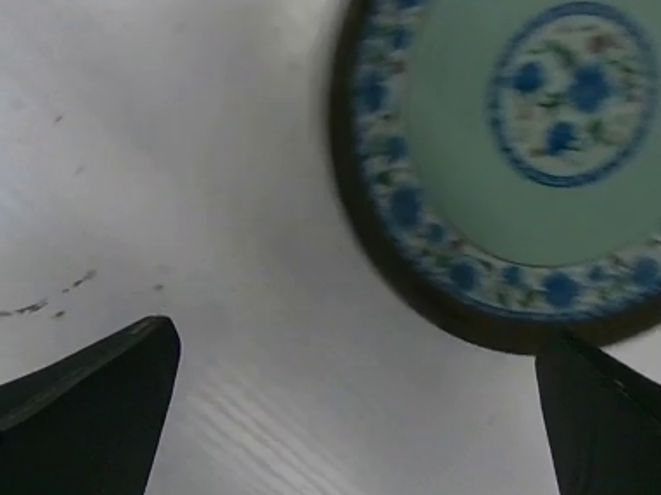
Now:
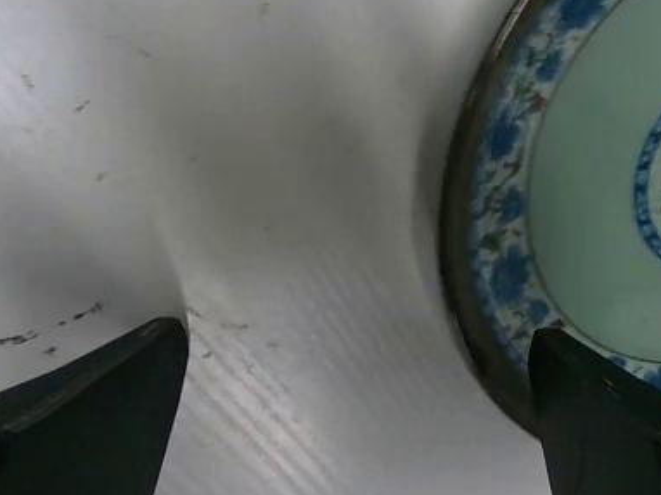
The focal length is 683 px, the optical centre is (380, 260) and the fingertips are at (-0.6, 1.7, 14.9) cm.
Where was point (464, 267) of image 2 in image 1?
[361, 198]
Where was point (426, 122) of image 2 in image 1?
[311, 92]
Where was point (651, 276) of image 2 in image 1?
[524, 193]
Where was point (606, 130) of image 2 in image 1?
[457, 81]
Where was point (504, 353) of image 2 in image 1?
[411, 268]
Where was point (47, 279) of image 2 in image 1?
[49, 256]
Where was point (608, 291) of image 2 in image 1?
[492, 210]
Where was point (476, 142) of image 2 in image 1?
[349, 101]
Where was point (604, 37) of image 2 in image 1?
[440, 9]
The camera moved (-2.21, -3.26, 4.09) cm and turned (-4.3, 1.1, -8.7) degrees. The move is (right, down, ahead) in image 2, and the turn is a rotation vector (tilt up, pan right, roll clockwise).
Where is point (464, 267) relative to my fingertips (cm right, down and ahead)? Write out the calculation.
Match in image 1: (361, 198)
Lens distortion: small
Corrected for the turn = (361, 198) rotated by (4.3, -1.1, 8.7) degrees = (361, 143)
Parallax in y = 143 - 267 = -124 px
Pixels from centre = 143 - 260 = -117 px
Depth = (focal length * move down - pixels from centre * move ahead) / parallax = (683 * (-3.26) - (-117) * 4.09) / (-124) = (-2226.58 - (-478.53)) / (-124) = -1748.05 / (-124) = 14.1 cm
Right of the camera = (x - centre x) * depth / focal length = (464 - 380) * 14.1 / 683 = 1.7 cm
Down from the camera = (y - centre y) * depth / focal length = (267 - 260) * 14.1 / 683 = 0.1 cm
From the fingertips = (right, down, depth) - fingertips = (1.7, 0.1, 14.1) - (-0.6, 1.7, 14.9) = (2.3, -1.6, -0.8) cm
Between the fingers? maybe
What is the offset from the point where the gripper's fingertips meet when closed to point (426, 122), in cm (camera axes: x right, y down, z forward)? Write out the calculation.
Match in image 1: (311, 92)
Lens distortion: small
Corrected for the turn = (311, 92) rotated by (4.3, -1.1, 8.7) degrees = (327, 27)
Parallax in x = 327 - 426 = -99 px
Pixels from centre = 327 - 380 = -53 px
Depth = (focal length * move right - pixels from centre * move ahead) / parallax = (683 * (-2.21) - (-53) * 4.09) / (-99) = (-1509.43 - (-216.77)) / (-99) = -1292.66 / (-99) = 13.1 cm
Right of the camera = (x - centre x) * depth / focal length = (426 - 380) * 13.1 / 683 = 0.9 cm
Down from the camera = (y - centre y) * depth / focal length = (122 - 260) * 13.1 / 683 = -2.6 cm
From the fingertips = (right, down, depth) - fingertips = (0.9, -2.6, 13.1) - (-0.6, 1.7, 14.9) = (1.5, -4.3, -1.8) cm
Between the fingers? no
